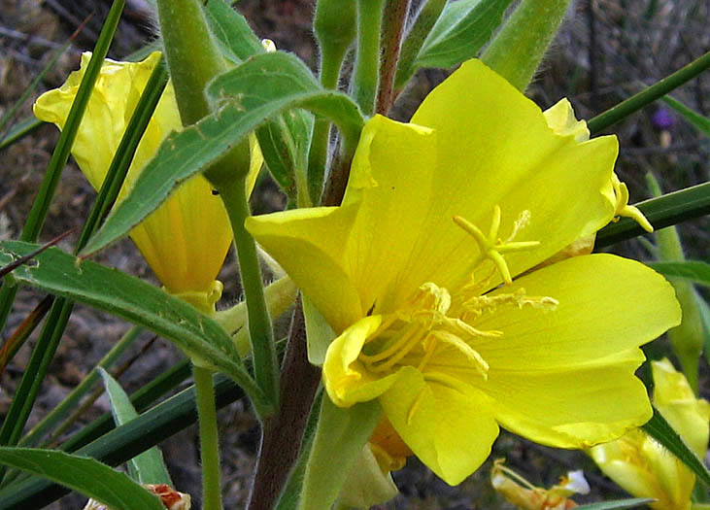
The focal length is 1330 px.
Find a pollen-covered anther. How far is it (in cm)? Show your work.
Pixel: (507, 299)
Edges: (461, 304), (558, 301)
Apparent size = sqrt((558 - 461)^2 + (304 - 301)^2) = 97 px
Real size ≈ 1.6 cm
Depth = focal length * real size / apparent size = 1330 * 1.6 / 97 = 21.9 cm
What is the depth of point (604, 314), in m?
0.220
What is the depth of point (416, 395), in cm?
20.4
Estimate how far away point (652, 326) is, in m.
0.219
